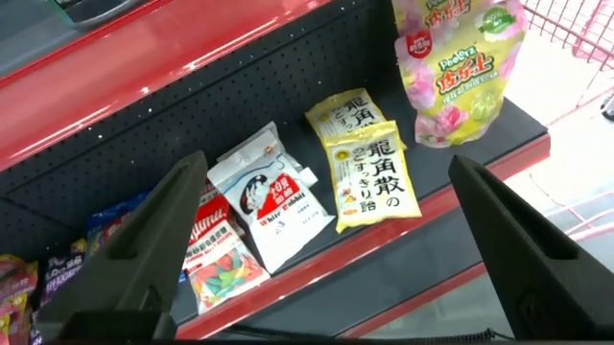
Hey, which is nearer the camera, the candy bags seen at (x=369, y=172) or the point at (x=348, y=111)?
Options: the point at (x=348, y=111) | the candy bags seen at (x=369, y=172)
the candy bags seen at (x=369, y=172)
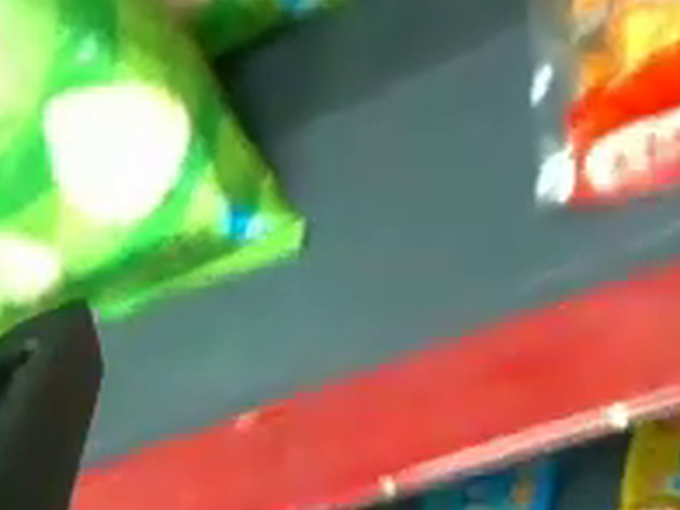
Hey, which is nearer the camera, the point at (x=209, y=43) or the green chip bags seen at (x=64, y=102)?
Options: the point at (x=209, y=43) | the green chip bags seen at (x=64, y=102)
the green chip bags seen at (x=64, y=102)
